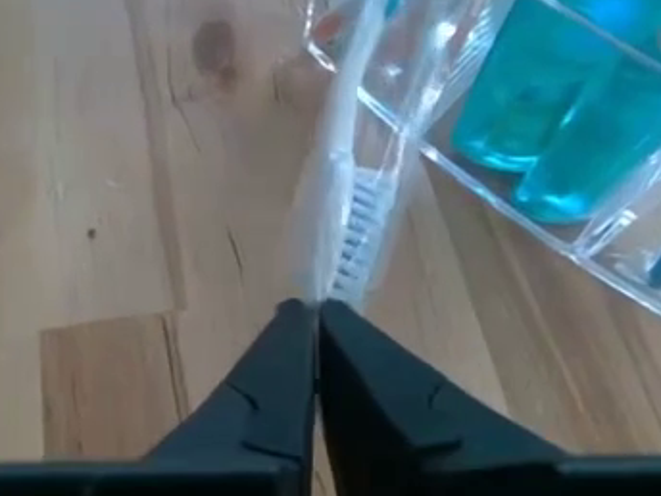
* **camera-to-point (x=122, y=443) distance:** 16 centimetres.
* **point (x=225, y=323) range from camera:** 18 centimetres.
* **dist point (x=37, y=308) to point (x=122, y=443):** 5 centimetres.
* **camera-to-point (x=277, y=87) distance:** 22 centimetres.
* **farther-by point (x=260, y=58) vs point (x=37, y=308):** 5 centimetres.
